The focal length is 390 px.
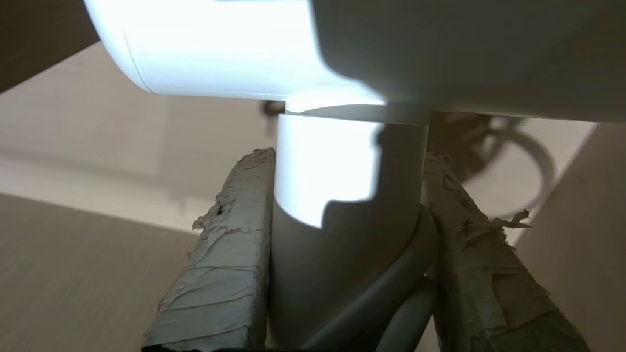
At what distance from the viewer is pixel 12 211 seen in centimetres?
28.3

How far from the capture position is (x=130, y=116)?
0.805ft

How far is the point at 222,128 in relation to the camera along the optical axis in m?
0.241

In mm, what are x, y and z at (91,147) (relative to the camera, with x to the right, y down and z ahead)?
(-147, -19, 259)

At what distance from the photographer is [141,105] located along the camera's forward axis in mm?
242

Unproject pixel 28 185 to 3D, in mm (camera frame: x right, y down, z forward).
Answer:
(-208, 7, 284)

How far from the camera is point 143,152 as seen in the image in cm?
25.7

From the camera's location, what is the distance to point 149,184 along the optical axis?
27.1cm

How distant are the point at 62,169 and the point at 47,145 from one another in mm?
19

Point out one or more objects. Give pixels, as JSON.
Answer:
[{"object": "white cord", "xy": [400, 281]}, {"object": "handle", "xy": [340, 208]}, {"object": "barrel", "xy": [406, 39]}]

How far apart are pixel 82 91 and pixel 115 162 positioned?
4.9 cm

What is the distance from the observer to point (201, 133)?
245 millimetres

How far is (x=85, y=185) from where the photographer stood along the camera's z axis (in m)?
0.278

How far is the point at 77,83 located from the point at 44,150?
6.1 centimetres
